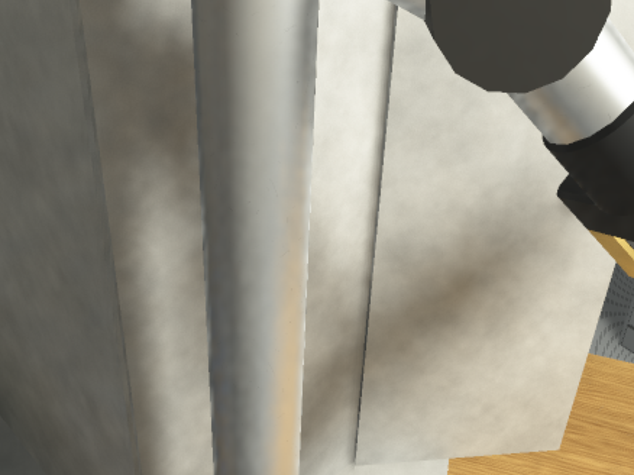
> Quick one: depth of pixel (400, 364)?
672 millimeters
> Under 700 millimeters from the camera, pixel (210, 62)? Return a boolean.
True
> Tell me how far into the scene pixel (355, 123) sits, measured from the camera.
523 millimeters
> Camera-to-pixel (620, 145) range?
281 millimeters
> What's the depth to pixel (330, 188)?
534 millimeters
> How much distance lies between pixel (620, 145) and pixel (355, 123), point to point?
267 millimeters
